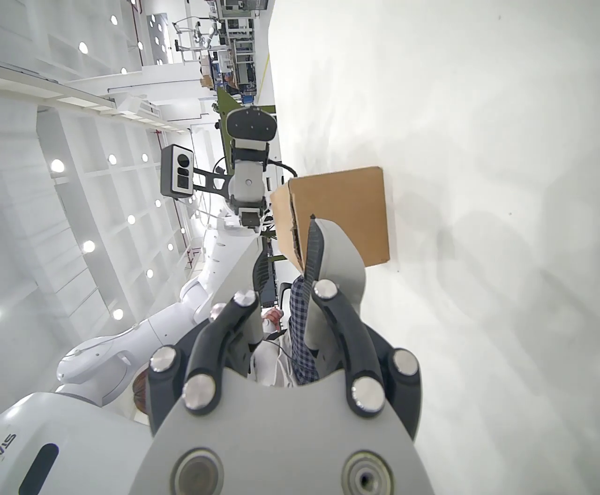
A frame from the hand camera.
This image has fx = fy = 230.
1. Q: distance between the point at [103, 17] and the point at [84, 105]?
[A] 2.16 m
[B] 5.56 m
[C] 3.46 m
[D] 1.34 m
A
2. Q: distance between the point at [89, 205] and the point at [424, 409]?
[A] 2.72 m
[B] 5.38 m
B
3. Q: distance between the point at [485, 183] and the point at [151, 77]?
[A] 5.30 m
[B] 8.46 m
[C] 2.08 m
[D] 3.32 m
A
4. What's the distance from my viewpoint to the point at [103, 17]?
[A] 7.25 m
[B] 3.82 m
B
